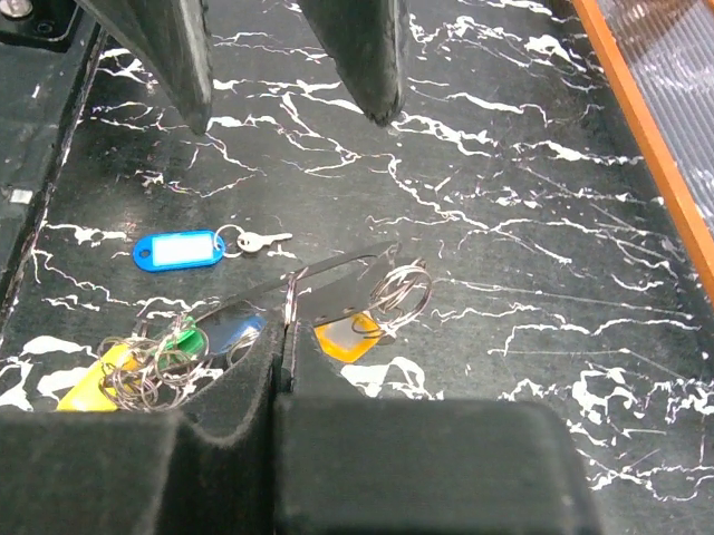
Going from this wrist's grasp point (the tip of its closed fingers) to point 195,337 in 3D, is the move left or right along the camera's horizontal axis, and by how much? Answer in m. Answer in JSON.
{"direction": "left", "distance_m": 0.058}

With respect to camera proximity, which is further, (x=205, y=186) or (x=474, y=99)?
(x=474, y=99)

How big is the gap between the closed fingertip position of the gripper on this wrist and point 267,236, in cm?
14.1

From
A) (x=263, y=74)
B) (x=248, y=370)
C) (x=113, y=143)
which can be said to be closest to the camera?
(x=248, y=370)

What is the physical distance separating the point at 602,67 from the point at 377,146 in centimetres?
22.3

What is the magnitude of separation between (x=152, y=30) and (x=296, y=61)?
24.8 cm

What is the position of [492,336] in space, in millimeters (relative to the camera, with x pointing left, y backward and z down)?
(-79, -294, 41)

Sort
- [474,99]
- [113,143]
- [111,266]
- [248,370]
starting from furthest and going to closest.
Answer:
1. [474,99]
2. [113,143]
3. [111,266]
4. [248,370]

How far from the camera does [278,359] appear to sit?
106mm

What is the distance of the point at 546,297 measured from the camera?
0.319 meters

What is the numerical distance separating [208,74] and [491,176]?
0.273m

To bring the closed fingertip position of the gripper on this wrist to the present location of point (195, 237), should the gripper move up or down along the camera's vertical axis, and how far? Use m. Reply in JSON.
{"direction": "up", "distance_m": 0.036}

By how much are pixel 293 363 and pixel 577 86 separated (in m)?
0.426

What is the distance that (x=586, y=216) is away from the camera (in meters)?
0.362

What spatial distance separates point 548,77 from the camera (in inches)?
16.85

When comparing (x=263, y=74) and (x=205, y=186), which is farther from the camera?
(x=263, y=74)

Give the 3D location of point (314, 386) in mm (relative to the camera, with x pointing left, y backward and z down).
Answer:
(8, -89, 22)

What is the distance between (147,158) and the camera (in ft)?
0.926

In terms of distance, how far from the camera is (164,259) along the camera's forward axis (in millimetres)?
252

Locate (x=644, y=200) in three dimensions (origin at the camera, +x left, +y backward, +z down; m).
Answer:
(-0.217, -0.388, -0.051)

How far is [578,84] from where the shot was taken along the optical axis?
435 millimetres

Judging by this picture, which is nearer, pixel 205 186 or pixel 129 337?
pixel 129 337

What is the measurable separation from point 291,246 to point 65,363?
13.3 centimetres

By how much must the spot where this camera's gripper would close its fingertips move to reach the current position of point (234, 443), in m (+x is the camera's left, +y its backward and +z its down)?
(-0.011, 0.104, -0.003)

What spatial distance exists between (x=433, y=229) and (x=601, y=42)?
9.91 inches

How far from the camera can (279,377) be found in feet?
0.312

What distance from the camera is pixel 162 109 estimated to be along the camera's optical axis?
0.302 meters
